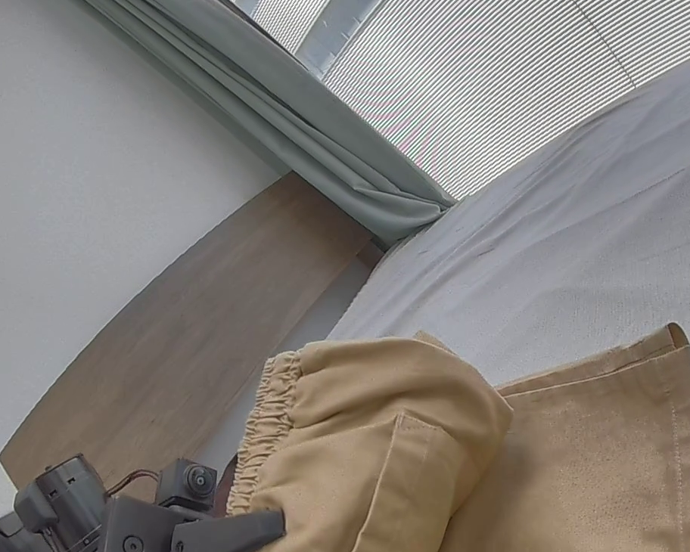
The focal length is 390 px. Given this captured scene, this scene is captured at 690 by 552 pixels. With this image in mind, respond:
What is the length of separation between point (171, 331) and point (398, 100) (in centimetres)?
95.2

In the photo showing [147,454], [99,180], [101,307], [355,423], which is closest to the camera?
[355,423]

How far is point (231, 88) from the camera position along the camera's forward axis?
1.355 m

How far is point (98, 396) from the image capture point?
885 mm

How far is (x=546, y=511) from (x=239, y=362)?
1.009 m

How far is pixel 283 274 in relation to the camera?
1290 millimetres

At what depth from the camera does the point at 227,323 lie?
112.9cm

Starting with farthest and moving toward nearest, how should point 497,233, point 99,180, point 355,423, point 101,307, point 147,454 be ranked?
point 99,180
point 101,307
point 147,454
point 497,233
point 355,423

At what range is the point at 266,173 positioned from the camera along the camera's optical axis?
4.876 feet

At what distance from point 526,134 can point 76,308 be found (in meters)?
1.336

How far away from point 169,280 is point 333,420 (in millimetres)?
1067

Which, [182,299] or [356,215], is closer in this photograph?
[182,299]

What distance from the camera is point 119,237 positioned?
1137mm

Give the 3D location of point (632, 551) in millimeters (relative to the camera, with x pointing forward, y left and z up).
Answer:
(111, -124, -114)

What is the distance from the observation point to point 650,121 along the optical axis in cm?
53.4

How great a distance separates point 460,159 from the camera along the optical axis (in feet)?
4.149

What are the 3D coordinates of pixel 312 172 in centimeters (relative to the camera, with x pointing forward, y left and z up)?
(137.8, 11.5, 35.0)

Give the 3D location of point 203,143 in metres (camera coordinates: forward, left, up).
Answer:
(1.436, 0.505, 0.483)

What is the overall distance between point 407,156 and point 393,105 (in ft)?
0.559

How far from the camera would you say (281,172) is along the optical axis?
151.1 cm

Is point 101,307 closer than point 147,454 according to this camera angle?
No

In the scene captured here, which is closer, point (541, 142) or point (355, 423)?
point (355, 423)

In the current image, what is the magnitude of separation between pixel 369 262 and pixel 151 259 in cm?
73.2
